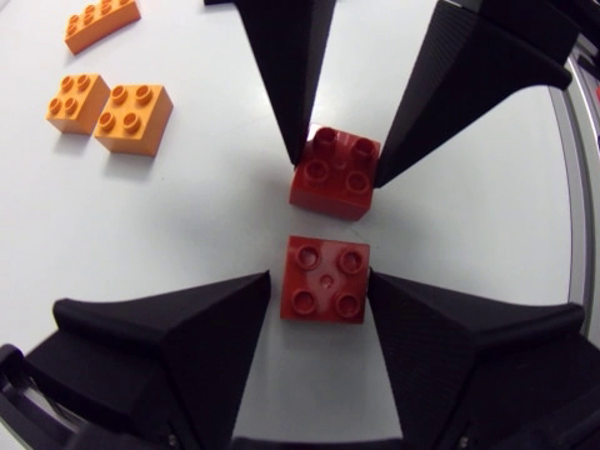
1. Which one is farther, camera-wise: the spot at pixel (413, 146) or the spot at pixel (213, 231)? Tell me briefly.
Farther: the spot at pixel (213, 231)
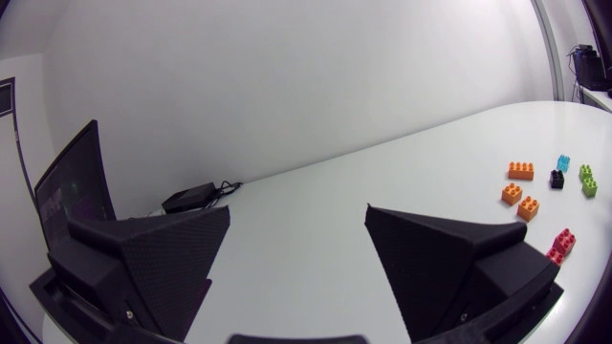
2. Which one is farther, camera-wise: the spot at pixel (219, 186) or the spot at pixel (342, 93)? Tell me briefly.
Farther: the spot at pixel (219, 186)
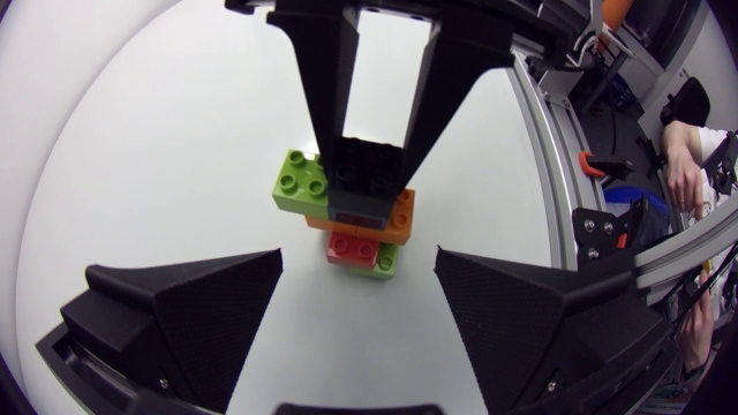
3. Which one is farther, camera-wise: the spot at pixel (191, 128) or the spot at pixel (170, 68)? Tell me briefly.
Farther: the spot at pixel (170, 68)
